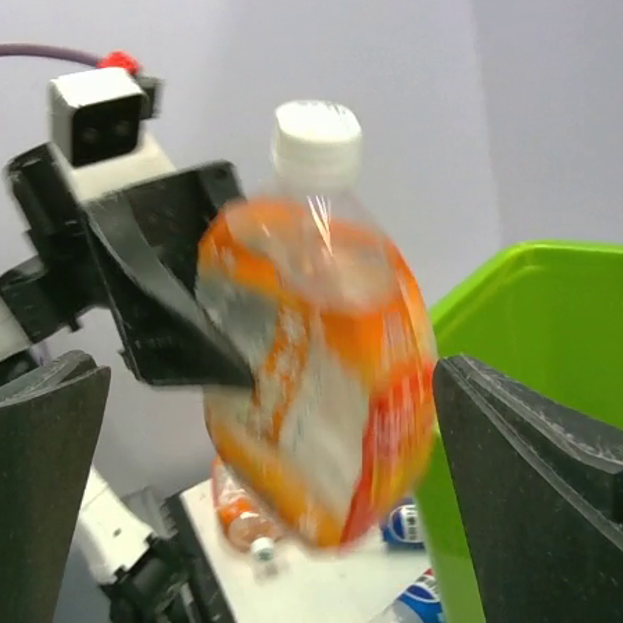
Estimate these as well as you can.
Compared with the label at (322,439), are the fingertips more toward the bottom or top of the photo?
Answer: top
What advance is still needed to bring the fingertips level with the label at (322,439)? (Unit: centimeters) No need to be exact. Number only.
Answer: 3
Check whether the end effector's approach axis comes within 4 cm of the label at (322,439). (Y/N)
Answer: N
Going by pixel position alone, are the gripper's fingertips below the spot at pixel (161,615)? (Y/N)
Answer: N
